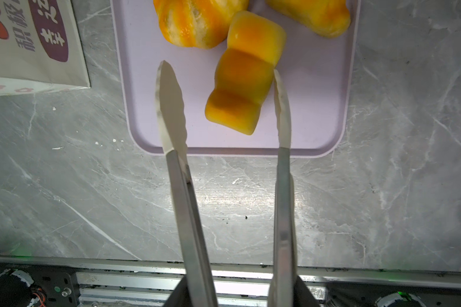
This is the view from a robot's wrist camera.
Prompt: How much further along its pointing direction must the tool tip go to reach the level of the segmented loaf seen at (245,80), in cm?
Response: 12.4 cm

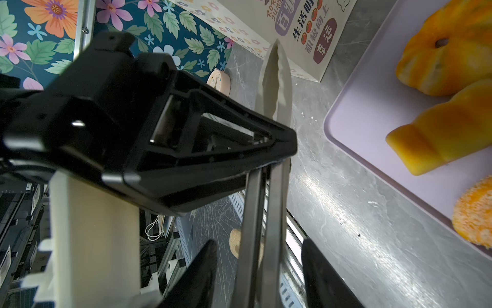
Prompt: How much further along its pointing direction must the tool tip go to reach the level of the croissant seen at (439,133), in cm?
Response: 9.0 cm

